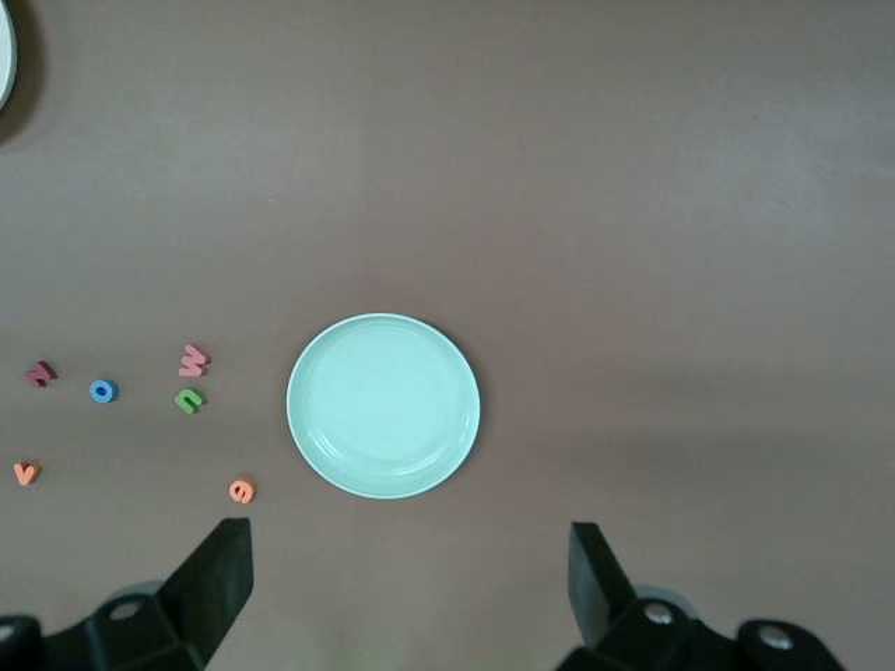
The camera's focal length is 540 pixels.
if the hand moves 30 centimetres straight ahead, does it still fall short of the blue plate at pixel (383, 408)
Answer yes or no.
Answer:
yes
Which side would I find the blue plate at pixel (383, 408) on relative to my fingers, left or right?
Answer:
left
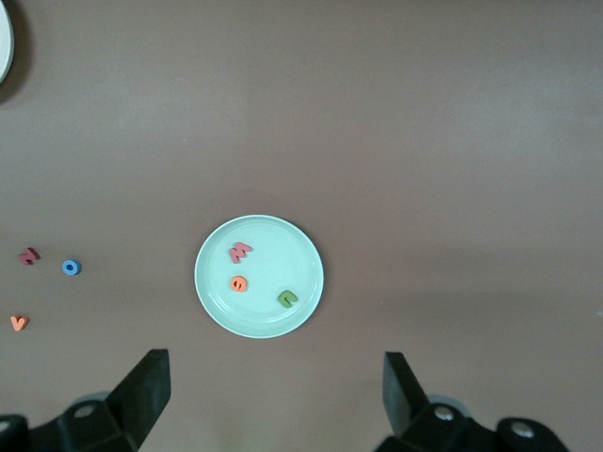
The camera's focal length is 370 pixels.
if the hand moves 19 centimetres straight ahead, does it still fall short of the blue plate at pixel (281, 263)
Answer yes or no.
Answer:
yes
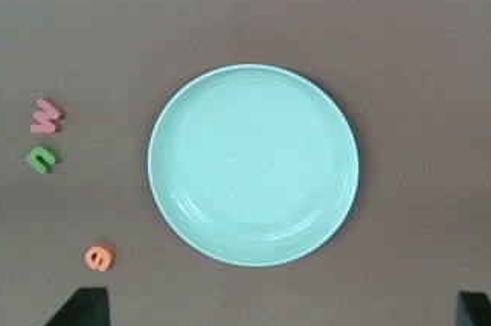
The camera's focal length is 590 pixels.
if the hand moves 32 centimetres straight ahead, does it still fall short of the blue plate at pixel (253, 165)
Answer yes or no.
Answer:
yes
